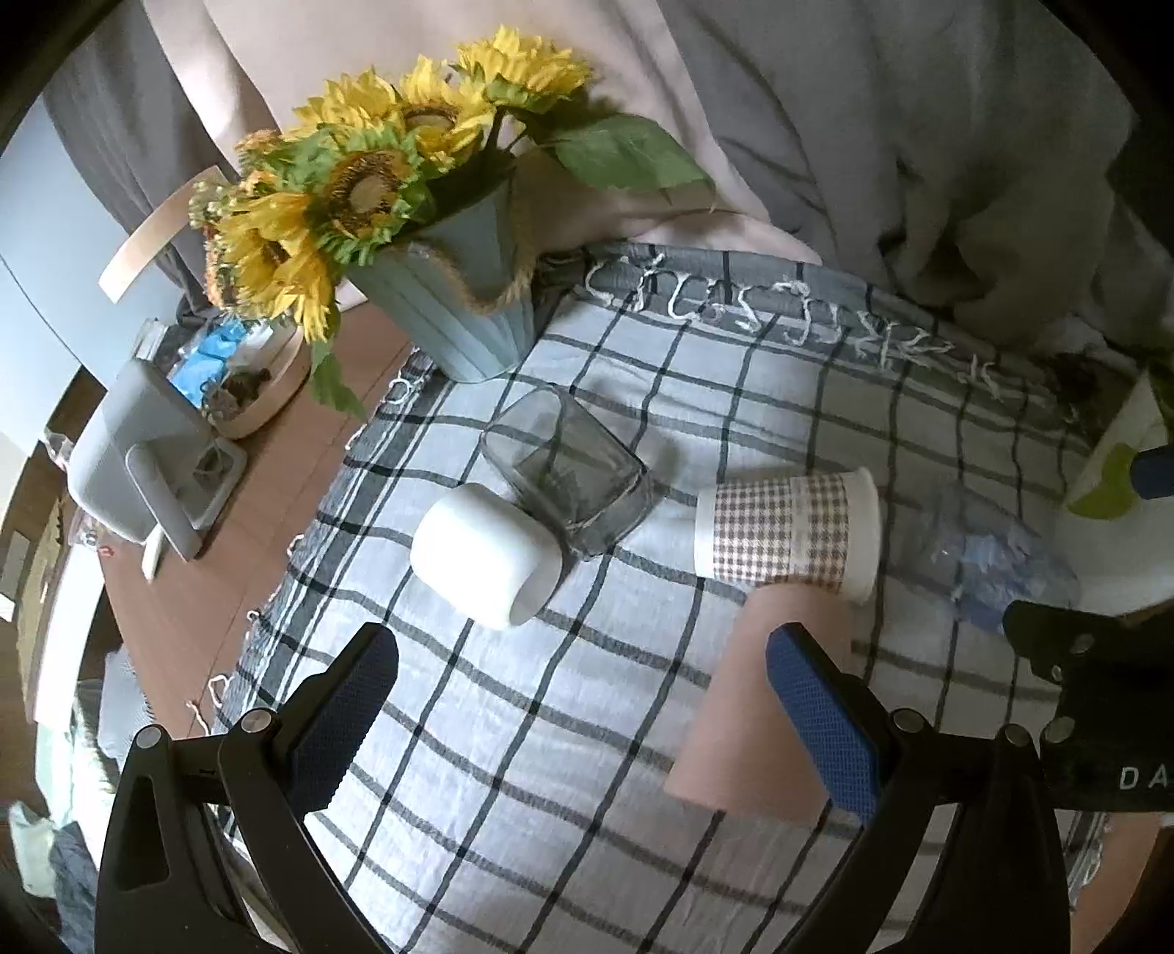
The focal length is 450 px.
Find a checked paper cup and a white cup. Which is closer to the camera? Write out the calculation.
Checked paper cup: at (813, 528), depth ≈ 19.2 cm
White cup: at (478, 551), depth ≈ 22.2 cm
Depths: 19.2 < 22.2
Closer: checked paper cup
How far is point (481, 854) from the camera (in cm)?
19.4
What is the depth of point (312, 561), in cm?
31.1
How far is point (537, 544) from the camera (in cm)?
22.7
